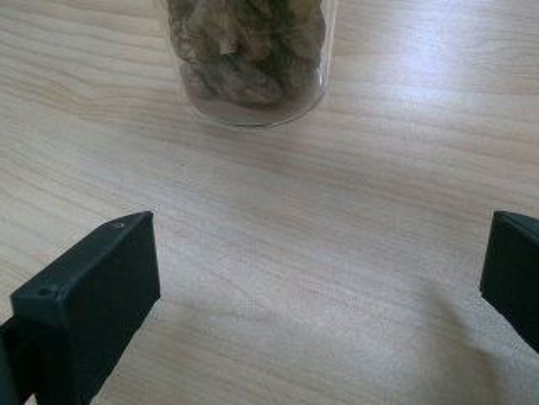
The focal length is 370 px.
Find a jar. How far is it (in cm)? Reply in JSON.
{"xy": [251, 46], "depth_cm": 11.8}
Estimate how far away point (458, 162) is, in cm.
13.6
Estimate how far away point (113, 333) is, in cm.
6.8
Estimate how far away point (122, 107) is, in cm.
15.2
